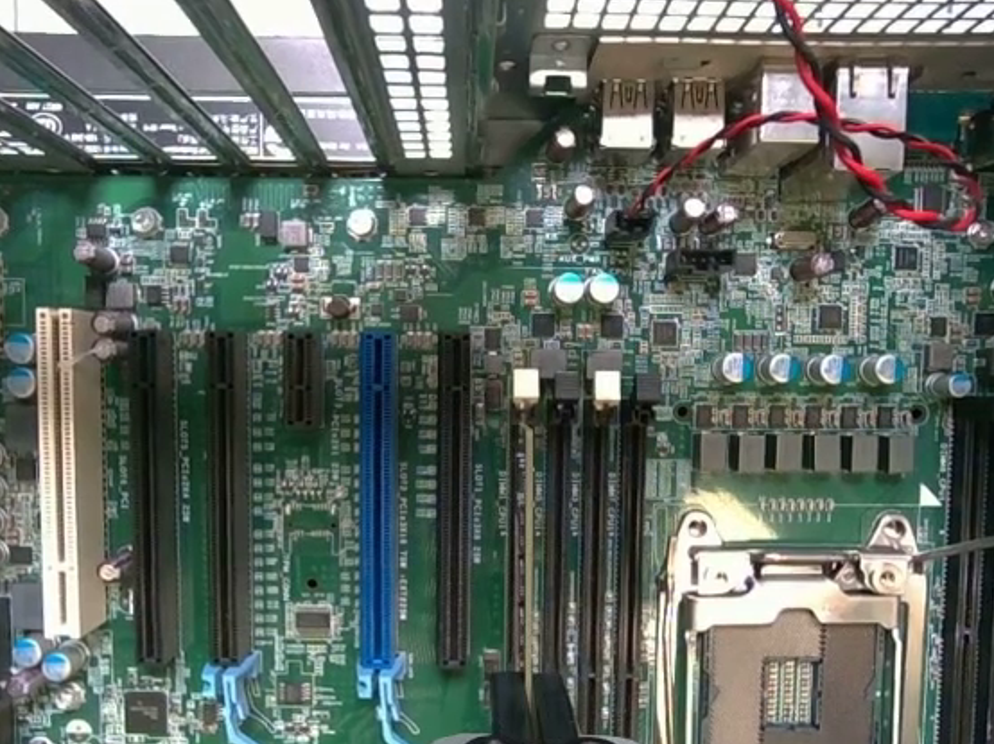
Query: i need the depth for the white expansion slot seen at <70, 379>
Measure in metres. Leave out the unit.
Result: 0.181
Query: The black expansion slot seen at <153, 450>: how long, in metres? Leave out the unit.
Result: 0.091
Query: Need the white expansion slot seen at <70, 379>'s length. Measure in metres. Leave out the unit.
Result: 0.086
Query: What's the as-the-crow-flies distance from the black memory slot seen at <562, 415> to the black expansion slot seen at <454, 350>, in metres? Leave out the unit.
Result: 0.033
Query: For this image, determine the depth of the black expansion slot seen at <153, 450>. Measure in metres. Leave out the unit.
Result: 0.192
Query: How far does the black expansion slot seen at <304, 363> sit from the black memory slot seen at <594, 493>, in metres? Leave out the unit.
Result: 0.087
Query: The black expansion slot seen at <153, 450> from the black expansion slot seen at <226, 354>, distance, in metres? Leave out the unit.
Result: 0.034
